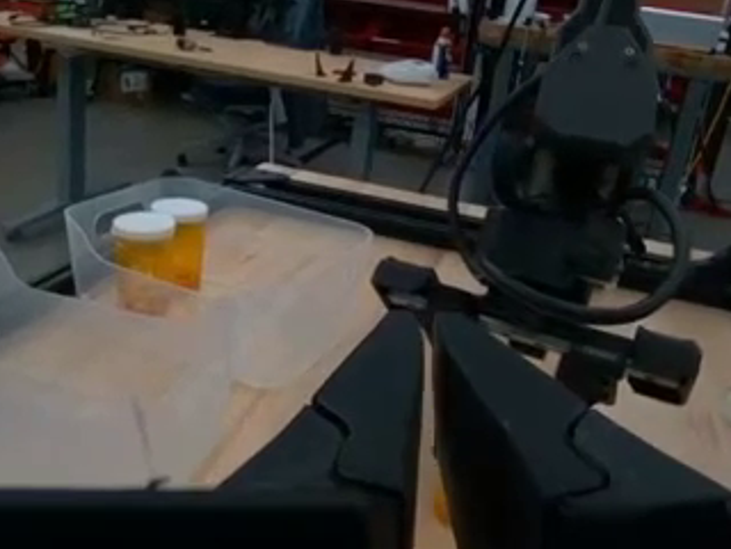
The larger bin @ 74,399 has a depth from the camera of 32 cm.
Depth aside, aligning with the larger bin @ 74,399 needs a move of 14 cm to the left and 12 cm down.
